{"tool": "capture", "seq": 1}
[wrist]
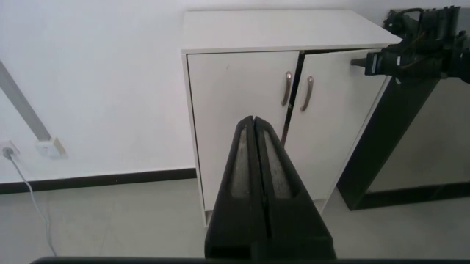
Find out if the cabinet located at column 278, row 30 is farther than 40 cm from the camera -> Yes.
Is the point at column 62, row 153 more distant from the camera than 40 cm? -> Yes.
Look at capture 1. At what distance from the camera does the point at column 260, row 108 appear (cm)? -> ~58.6 cm.
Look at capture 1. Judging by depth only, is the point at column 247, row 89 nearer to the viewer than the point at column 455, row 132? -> Yes.
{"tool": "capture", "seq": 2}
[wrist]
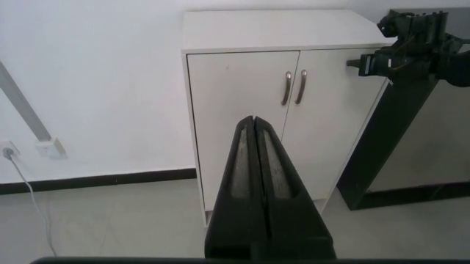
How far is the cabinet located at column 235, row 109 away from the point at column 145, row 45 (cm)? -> ~37.3 cm.
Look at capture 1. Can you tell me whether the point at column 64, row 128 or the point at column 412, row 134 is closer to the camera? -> The point at column 412, row 134.
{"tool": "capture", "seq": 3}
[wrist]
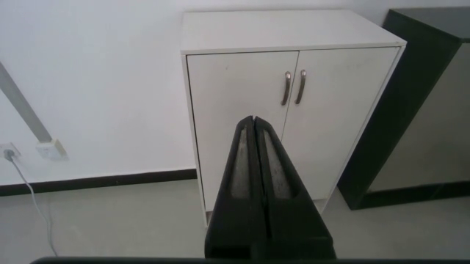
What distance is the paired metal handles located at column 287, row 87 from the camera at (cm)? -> ~54.7 cm.
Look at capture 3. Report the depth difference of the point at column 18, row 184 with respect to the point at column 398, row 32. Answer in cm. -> ~31.3 cm.
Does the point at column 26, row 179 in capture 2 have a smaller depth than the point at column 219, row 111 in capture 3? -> No.
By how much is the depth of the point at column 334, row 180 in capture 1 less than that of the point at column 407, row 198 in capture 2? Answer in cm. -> 22.0 cm.
